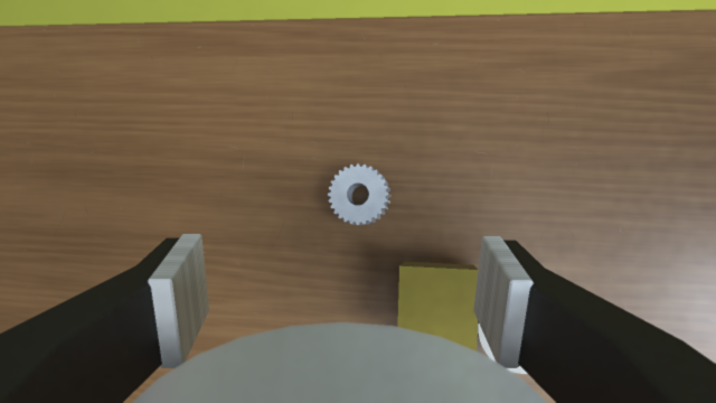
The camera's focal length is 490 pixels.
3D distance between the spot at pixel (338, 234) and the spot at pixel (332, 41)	0.120 metres
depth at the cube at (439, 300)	0.248 metres
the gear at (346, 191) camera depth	0.282 metres
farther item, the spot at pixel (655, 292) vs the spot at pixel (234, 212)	the spot at pixel (234, 212)
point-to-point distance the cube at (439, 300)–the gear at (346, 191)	0.081 metres
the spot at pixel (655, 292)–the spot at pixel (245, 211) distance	0.240 metres
